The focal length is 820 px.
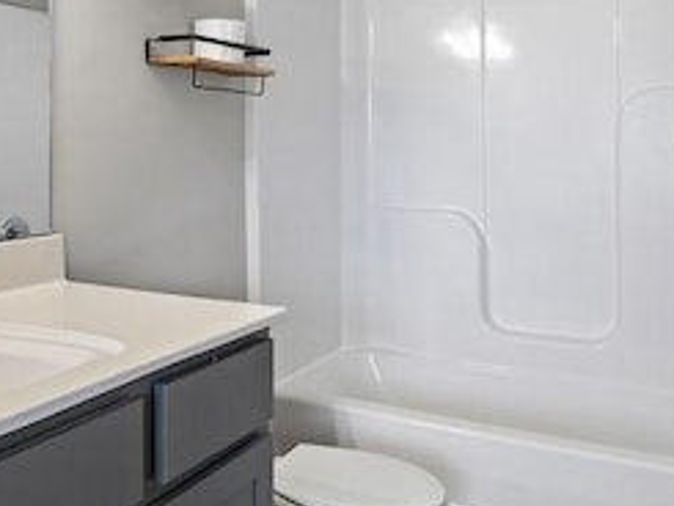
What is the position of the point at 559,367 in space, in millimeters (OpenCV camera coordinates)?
(733, 373, 3081)

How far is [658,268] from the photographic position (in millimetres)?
2942

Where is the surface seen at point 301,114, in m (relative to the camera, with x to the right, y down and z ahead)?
(-0.14, -0.49, 2.88)

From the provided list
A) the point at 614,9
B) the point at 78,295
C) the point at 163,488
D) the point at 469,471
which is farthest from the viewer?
the point at 614,9

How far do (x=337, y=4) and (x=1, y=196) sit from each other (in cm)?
184

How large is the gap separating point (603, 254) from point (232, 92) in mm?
1411

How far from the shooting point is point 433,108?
3150mm

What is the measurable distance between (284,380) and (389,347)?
64 cm

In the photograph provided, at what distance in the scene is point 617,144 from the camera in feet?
9.68

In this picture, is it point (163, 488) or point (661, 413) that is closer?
point (163, 488)

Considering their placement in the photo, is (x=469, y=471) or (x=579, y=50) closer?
(x=469, y=471)

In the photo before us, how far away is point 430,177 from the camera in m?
3.18

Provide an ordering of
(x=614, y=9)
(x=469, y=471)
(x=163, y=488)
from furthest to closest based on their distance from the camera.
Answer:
(x=614, y=9), (x=469, y=471), (x=163, y=488)

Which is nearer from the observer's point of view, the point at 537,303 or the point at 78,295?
the point at 78,295

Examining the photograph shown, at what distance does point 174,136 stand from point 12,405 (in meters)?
1.33

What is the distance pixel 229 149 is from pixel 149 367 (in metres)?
1.35

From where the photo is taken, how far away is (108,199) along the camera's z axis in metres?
1.97

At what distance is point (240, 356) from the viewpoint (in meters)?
1.46

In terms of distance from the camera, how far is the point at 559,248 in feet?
10.0

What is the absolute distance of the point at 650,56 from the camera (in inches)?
113

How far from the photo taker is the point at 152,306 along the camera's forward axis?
5.21ft

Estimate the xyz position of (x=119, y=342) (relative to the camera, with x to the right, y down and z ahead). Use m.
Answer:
(-0.35, 0.14, 1.31)

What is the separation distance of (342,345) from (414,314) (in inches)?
11.6
